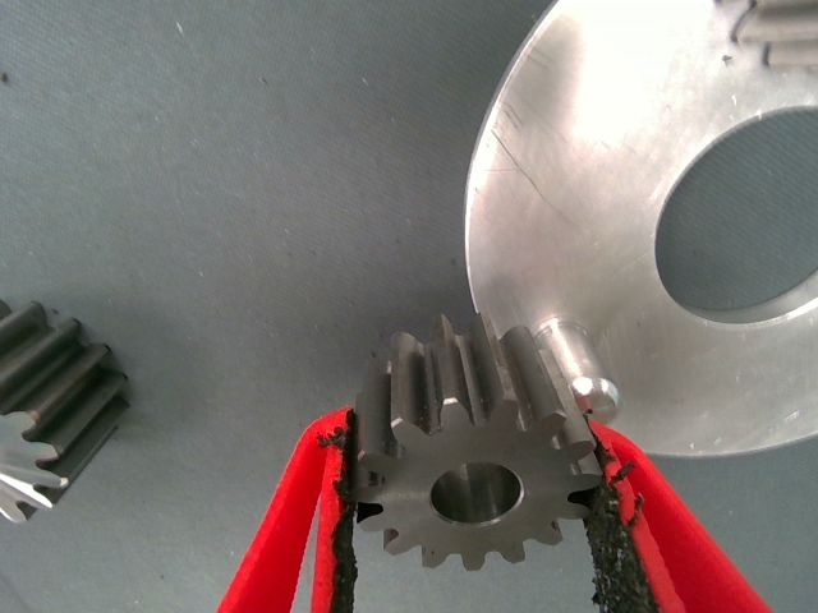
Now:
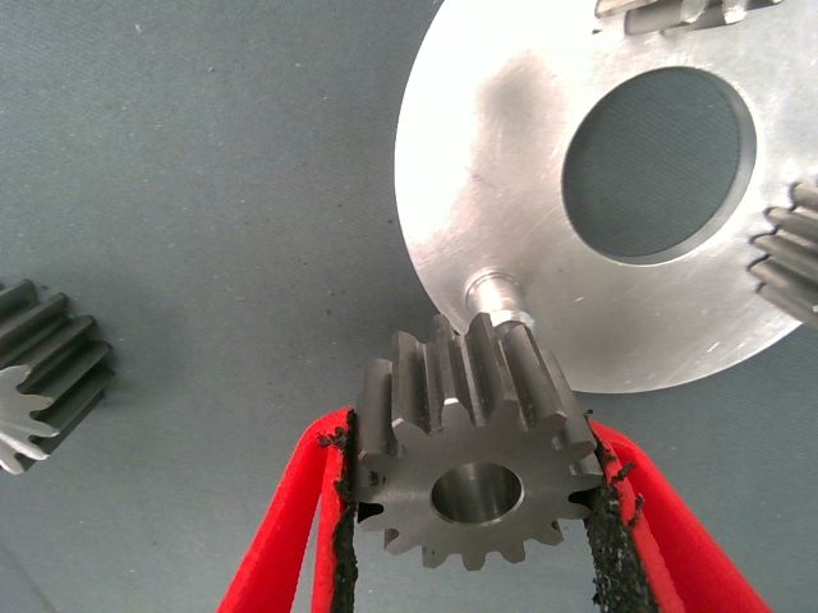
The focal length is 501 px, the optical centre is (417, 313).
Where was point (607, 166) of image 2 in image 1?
[706, 215]
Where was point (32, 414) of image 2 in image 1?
[38, 462]
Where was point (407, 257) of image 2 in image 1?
[469, 302]
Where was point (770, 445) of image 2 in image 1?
out of view
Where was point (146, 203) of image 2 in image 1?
[175, 226]
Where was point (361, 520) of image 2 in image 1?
on the gripper
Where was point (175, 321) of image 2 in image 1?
[201, 354]
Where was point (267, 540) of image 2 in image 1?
on the gripper
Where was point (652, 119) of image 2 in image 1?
[765, 165]
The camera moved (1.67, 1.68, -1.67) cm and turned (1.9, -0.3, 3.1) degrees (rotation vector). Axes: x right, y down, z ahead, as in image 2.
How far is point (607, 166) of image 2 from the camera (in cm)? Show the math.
Match in image 1: (706, 215)
Lens distortion: small
Corrected for the turn = (706, 215) rotated by (-1.9, 0.3, -3.1) degrees = (702, 216)
Parallax in x = 702 - 607 = 95 px
Pixels from centre = 702 - 417 = 285 px
Depth = (focal length * move right - pixels from centre * move ahead) / parallax = (501 * 1.67 - 285 * (-1.67)) / 95 = (836.67 - (-475.95)) / 95 = 1312.62 / 95 = 13.8 cm
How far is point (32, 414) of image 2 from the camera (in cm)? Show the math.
Match in image 1: (38, 462)
Lens distortion: small
Corrected for the turn = (38, 462) rotated by (-1.9, 0.3, -3.1) degrees = (47, 500)
Parallax in y = 500 - 414 = 86 px
Pixels from centre = 500 - 313 = 187 px
Depth = (focal length * move down - pixels from centre * move ahead) / parallax = (501 * 1.68 - 187 * (-1.67)) / 86 = (841.68 - (-312.29)) / 86 = 1153.97 / 86 = 13.4 cm
